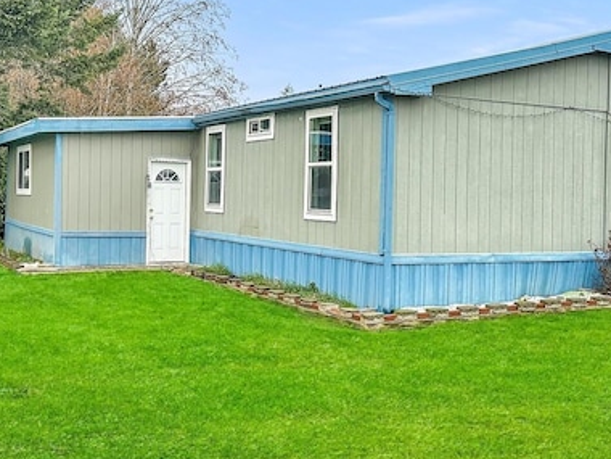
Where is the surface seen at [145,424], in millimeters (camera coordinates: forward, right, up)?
(5134, -999, -1211)

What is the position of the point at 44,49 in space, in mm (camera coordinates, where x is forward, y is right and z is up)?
(20567, -6696, 4614)

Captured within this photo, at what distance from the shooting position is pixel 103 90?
1058 inches

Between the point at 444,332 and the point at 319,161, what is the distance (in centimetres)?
314

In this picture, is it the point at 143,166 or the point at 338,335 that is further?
the point at 143,166

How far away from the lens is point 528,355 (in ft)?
23.6

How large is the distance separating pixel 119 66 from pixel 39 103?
529 centimetres

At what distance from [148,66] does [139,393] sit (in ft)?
77.7

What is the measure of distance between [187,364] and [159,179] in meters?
8.08

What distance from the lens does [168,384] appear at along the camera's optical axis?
6.12 meters

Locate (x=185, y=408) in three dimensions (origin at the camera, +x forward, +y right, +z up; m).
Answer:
(5.48, -0.80, -1.19)

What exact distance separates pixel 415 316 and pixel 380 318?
400 millimetres

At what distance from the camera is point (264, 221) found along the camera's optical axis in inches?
463

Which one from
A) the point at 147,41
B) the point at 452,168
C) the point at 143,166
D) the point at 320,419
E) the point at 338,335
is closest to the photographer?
the point at 320,419

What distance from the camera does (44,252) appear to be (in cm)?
1485

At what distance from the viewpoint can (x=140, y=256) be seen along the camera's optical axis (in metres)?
14.4

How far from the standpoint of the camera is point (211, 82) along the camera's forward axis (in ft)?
94.3

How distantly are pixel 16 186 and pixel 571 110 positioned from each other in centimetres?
1222

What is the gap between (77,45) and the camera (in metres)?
22.3

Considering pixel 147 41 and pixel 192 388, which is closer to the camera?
pixel 192 388

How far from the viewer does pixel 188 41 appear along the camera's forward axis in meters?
28.8

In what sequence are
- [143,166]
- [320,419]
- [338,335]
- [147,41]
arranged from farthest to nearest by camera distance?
[147,41]
[143,166]
[338,335]
[320,419]

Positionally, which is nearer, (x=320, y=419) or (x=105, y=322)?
(x=320, y=419)
